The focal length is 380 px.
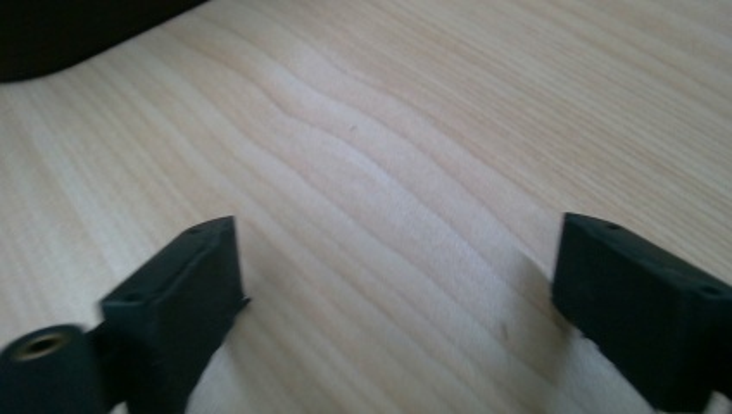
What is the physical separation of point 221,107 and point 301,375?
9.2cm

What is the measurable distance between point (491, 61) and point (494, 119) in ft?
0.095

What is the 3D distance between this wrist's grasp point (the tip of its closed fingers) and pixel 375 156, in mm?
25

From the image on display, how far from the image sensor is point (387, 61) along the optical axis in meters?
0.141

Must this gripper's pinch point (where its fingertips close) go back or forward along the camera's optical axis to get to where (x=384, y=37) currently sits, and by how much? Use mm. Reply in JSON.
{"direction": "forward", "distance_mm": 35}

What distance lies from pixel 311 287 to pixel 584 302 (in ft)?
0.210

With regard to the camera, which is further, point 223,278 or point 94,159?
point 94,159

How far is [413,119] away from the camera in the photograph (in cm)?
12.8

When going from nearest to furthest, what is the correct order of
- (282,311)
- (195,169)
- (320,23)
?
(282,311), (195,169), (320,23)

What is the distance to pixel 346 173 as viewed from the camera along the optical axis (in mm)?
118

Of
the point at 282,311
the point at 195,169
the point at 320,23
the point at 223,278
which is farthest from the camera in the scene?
the point at 320,23

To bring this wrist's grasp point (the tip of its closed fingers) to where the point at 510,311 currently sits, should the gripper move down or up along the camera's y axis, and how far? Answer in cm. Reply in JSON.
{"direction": "down", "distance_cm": 2.1}

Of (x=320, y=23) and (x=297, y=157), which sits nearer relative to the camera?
(x=297, y=157)

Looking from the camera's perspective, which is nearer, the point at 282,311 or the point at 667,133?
the point at 282,311

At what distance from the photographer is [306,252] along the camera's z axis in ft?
0.345

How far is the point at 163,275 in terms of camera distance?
0.062 metres

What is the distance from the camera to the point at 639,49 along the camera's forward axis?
0.145 metres

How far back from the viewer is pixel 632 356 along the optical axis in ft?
0.213

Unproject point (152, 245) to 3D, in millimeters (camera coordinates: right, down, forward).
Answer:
(-60, 11, 106)

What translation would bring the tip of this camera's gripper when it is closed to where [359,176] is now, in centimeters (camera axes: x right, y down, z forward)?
(-1.1, -1.6, 0.5)

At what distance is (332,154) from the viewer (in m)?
0.121

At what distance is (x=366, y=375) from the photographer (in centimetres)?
9.0

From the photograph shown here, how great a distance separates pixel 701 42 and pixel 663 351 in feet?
0.490

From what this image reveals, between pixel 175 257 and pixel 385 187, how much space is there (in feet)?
0.212

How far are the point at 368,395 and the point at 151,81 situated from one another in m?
0.129

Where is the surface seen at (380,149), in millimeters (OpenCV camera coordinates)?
(5, -19, 122)

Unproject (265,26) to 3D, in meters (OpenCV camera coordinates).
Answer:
(-0.040, -0.073, 0.151)
